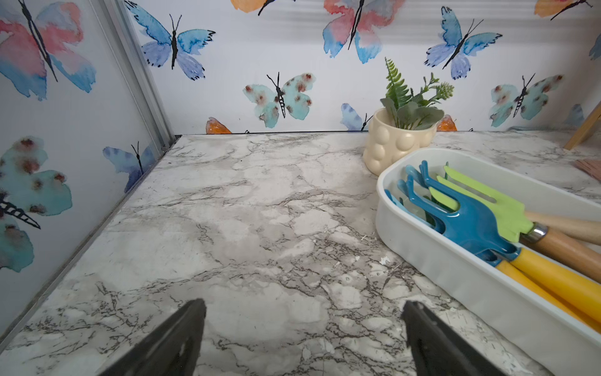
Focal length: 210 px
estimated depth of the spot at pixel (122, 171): 39.3 centimeters
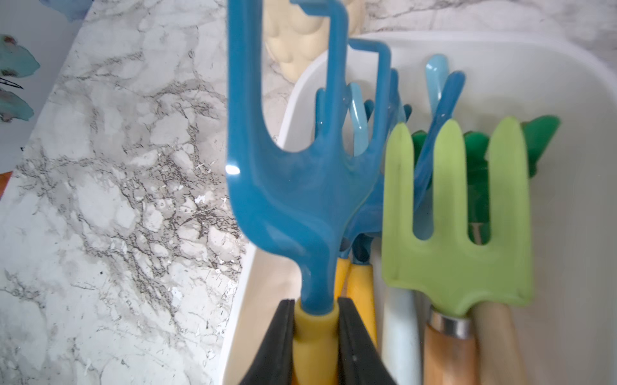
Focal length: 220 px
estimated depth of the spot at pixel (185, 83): 25.8 centimeters
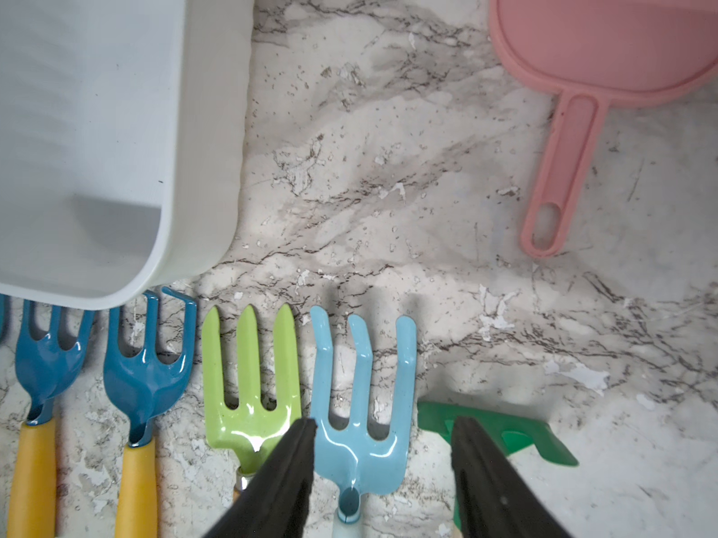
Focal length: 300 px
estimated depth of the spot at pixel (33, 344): 24.5 centimeters
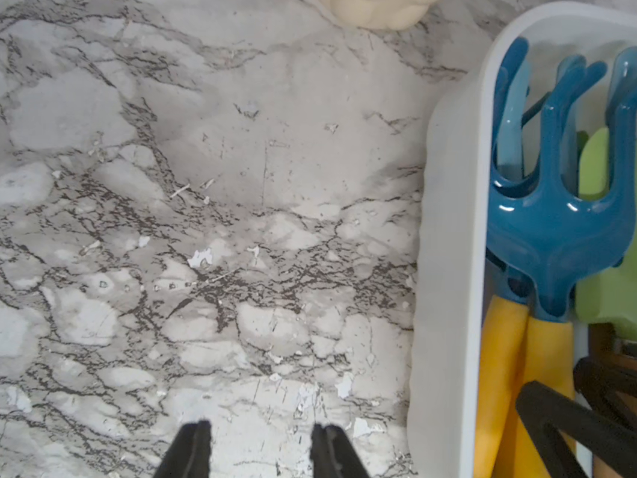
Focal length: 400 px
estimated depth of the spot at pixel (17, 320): 17.7 centimeters
